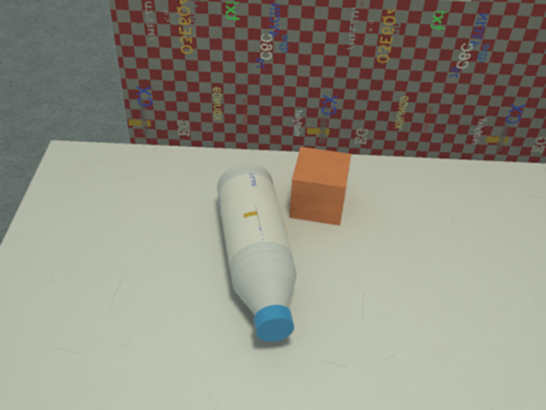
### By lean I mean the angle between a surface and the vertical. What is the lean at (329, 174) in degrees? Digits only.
90

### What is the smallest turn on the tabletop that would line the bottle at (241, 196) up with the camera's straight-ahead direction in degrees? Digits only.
12

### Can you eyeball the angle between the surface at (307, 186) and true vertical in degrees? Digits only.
0

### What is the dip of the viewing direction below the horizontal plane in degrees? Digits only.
43

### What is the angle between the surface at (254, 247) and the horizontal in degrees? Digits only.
15

